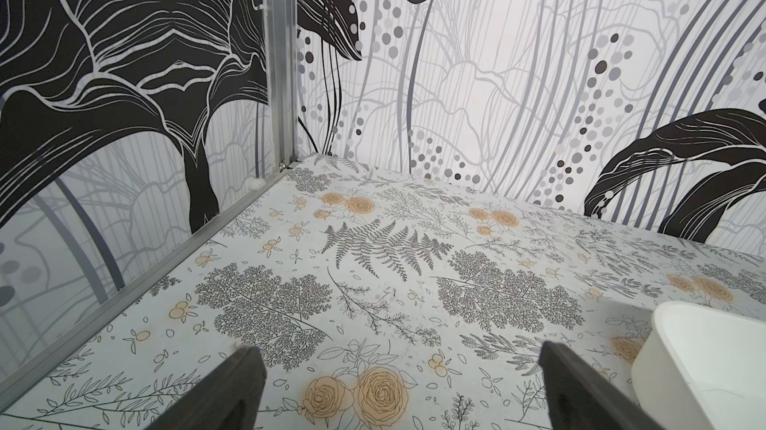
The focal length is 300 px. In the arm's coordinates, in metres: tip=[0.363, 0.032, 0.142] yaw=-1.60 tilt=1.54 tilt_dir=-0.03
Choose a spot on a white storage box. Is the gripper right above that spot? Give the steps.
White storage box: pixel (725, 371)
Where the gripper would land: below the picture
Gap right in the picture ≈ 0.306 m
Gap up in the picture ≈ 0.095 m
Picture right, in the arm's axes = (cos(yaw), sin(yaw)) = (cos(-1.60), sin(-1.60)) = (-0.029, -1.000)
Picture up, in the arm's axes = (-sin(yaw), cos(yaw)) = (1.000, -0.029)
Move = gap right × picture right + gap up × picture up = 0.306 × (-0.029, -1.000) + 0.095 × (1.000, -0.029) = (0.086, -0.309) m
New position = tip + move = (0.363, 0.032) + (0.086, -0.309) = (0.449, -0.277) m
Distance to move = √(0.086² + (-0.309)²) = 0.321 m
Lined up (within 0.02 m)? 0.321 ≥ 0.02, so no
